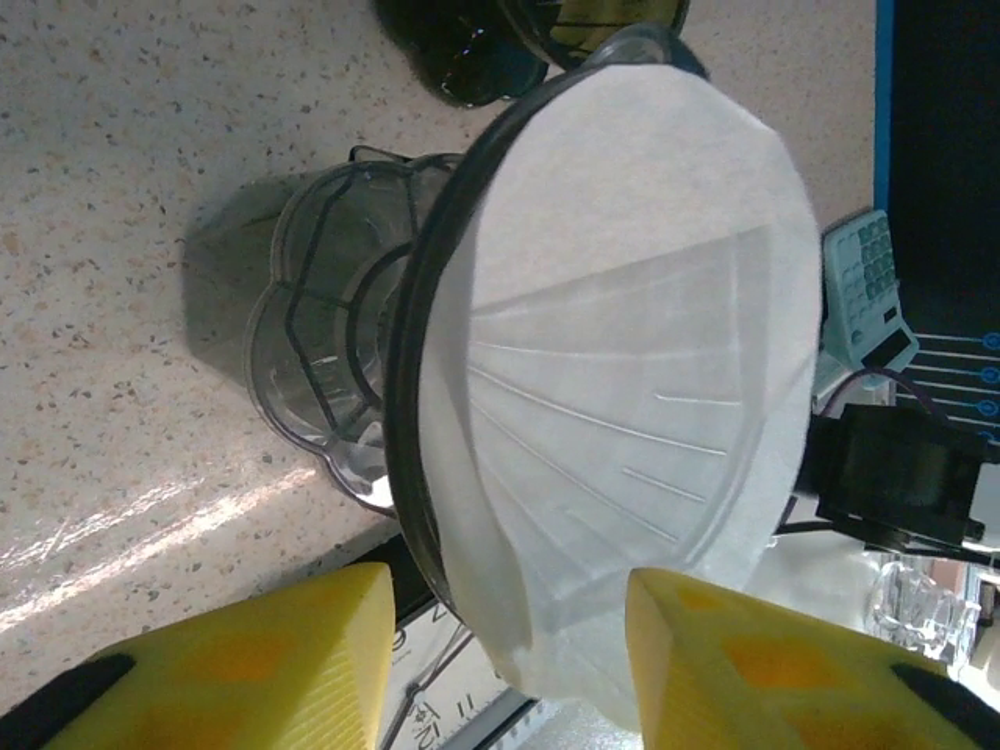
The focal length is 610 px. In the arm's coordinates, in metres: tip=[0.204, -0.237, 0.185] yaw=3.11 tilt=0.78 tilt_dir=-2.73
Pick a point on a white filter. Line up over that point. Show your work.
White filter: pixel (616, 371)
Where the gripper would land: (507, 597)
Gap right in the image: about 0.058 m
Gap up in the image: about 0.026 m
Image right, in the arm's axes = (cos(yaw), sin(yaw)) = (cos(3.11), sin(3.11)) = (-1.000, 0.032)
Image up, in the arm's axes = (-sin(yaw), cos(yaw)) = (-0.032, -1.000)
Move = gap right * image right + gap up * image up = 0.058 * (-1.000, 0.032) + 0.026 * (-0.032, -1.000) = (-0.059, -0.024) m
Goal = tip + move = (0.204, -0.237) + (-0.059, -0.024) = (0.145, -0.261) m
Distance to move = sqrt((-0.059)^2 + (-0.024)^2) = 0.064 m
Lined up already (within 0.02 m)? 0.064 >= 0.02, so no
